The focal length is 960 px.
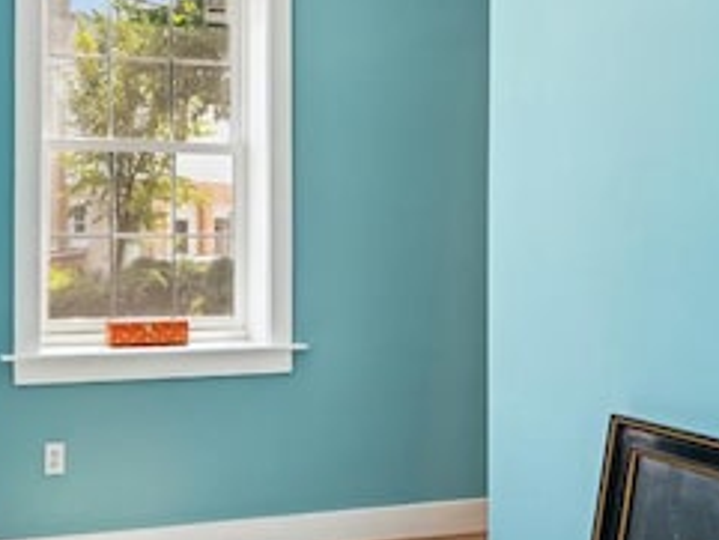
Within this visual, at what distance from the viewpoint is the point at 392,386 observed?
381 centimetres

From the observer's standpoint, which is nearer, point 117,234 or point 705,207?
point 705,207

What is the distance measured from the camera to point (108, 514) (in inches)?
130

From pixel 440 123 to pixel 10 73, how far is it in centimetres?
168

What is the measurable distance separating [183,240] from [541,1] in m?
1.53

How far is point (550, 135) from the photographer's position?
2.79 meters

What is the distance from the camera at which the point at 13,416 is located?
10.3 ft

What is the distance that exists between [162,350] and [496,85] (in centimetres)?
144

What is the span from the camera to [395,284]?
3.81 meters

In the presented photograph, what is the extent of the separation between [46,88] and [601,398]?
211cm

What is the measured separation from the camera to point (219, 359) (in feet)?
11.3

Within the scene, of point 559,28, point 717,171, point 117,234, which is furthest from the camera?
point 117,234

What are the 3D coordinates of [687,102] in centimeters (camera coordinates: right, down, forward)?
(73, -38, 234)

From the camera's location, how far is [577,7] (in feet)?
8.78

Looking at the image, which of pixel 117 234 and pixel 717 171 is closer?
pixel 717 171

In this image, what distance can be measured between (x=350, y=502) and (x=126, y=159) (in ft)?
5.09

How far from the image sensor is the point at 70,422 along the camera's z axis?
323cm

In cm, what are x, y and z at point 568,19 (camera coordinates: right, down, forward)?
(54, -68, 271)

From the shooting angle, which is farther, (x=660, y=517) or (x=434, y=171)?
(x=434, y=171)

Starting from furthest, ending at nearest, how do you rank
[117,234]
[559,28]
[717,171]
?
[117,234] > [559,28] > [717,171]

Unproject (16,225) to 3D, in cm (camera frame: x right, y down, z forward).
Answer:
(-117, -15, 313)

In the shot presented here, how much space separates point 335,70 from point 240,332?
1.06 metres

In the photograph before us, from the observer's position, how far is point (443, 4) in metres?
3.86
